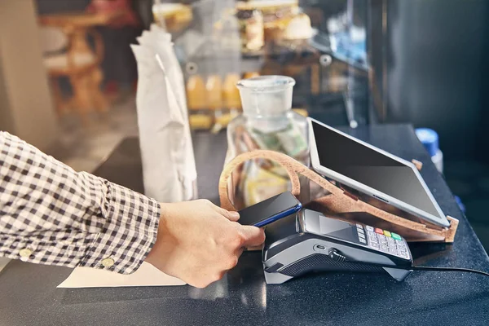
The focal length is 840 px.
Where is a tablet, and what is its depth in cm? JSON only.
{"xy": [372, 174], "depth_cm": 106.4}
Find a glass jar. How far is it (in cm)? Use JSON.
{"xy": [266, 134], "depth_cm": 114.8}
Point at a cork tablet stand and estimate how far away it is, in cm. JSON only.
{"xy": [338, 200], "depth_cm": 104.2}
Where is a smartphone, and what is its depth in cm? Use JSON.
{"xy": [270, 210], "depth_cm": 101.1}
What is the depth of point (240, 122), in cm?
117.6
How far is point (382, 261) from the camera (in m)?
0.976
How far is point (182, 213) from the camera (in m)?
0.992
